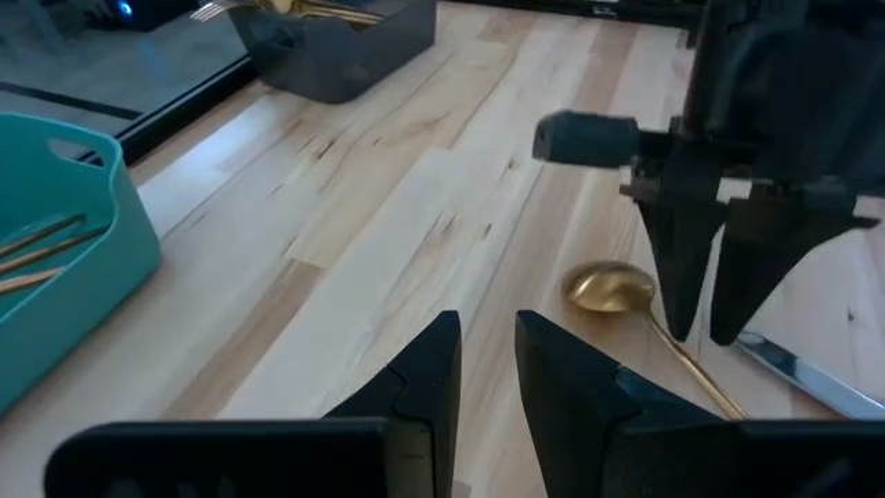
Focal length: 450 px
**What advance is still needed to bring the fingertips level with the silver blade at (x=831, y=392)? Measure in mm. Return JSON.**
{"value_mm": 84}

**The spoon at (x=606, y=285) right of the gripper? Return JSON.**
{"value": true}

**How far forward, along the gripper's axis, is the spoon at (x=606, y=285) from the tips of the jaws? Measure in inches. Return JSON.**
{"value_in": 5.1}

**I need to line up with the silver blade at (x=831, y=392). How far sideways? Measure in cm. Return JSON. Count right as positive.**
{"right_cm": 17.7}

